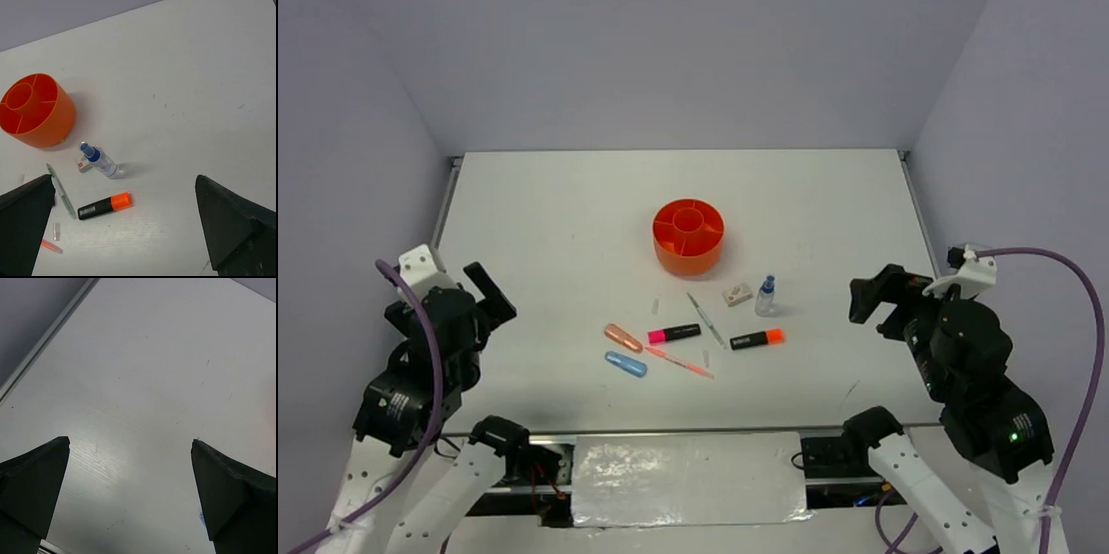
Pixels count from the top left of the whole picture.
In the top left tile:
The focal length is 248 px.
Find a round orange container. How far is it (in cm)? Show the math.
Location: (36, 110)
Edge pixels: (11, 87), (63, 139)
Size in pixels = √((63 - 11)² + (139 - 87)²) = 74 px
Actual size ≈ 15.0 cm
Distance = focal length · actual size / size in pixels = 248 · 15.0 / 74 = 50.3 cm
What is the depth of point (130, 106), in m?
0.545
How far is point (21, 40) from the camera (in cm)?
74.7
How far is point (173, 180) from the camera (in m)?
0.454
